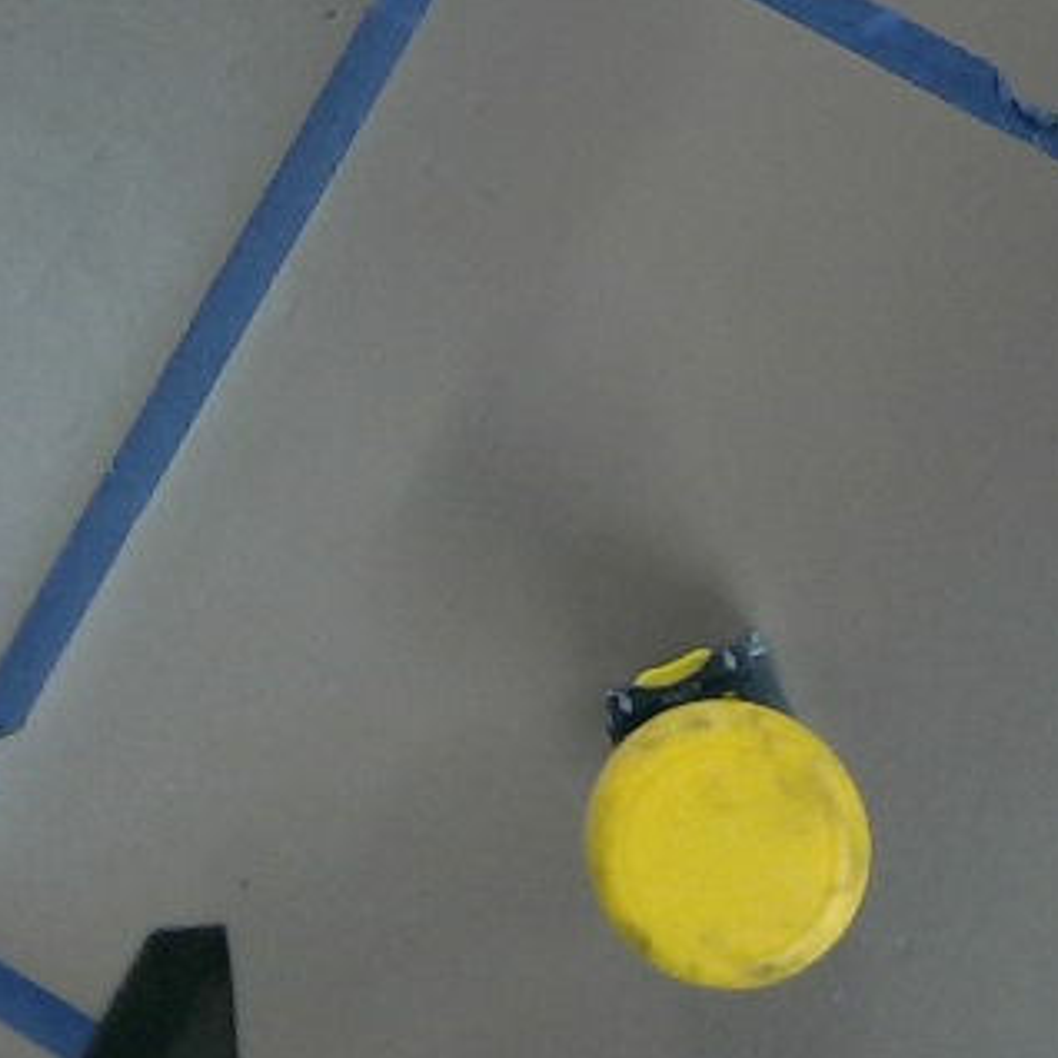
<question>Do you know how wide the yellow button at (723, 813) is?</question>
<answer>Somewhere near 40 mm.</answer>
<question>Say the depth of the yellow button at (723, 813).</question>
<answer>Somewhere near 218 mm.</answer>
